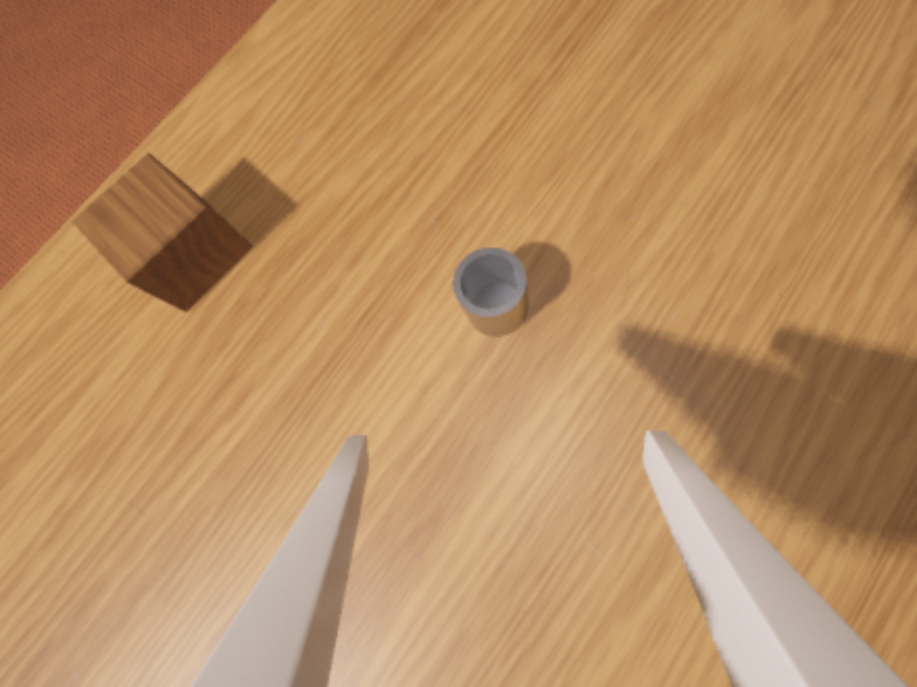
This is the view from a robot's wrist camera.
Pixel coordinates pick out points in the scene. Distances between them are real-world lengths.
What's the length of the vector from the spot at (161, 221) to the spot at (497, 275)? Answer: 15.1 cm.
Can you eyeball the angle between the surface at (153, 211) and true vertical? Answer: 90 deg.
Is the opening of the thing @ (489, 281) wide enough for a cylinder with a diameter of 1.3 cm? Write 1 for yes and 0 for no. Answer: 1
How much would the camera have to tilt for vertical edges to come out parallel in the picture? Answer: 73 deg.
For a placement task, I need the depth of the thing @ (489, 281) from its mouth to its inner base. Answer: 3.2 cm.
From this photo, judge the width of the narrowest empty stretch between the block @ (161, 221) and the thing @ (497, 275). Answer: 11.5 cm.
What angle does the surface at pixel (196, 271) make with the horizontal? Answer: 90 deg.
